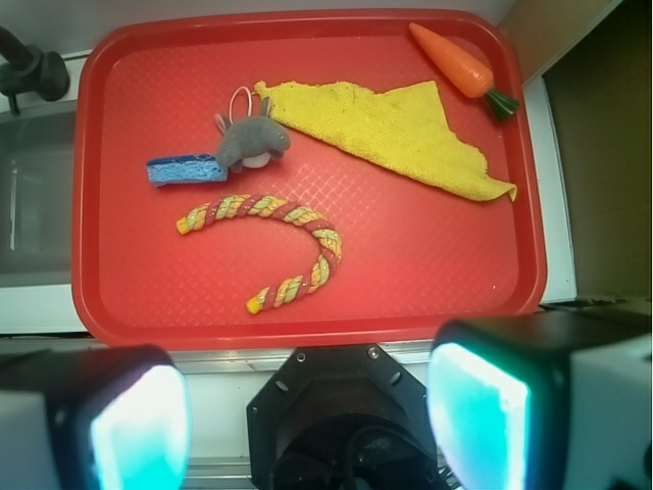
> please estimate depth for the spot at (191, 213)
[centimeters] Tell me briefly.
In this image, the depth of the spot at (191, 213) is roughly 28.1 centimeters.
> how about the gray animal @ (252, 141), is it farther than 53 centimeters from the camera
No.
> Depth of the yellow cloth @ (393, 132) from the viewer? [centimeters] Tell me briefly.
Relative to the camera, the yellow cloth @ (393, 132) sits at a depth of 28.6 centimeters.
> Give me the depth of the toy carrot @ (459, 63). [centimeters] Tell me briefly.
The estimated depth of the toy carrot @ (459, 63) from the camera is 29.0 centimeters.
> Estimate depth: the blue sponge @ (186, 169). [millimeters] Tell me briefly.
The distance between the lens and the blue sponge @ (186, 169) is 274 millimeters.
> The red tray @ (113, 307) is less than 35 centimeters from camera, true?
Yes.
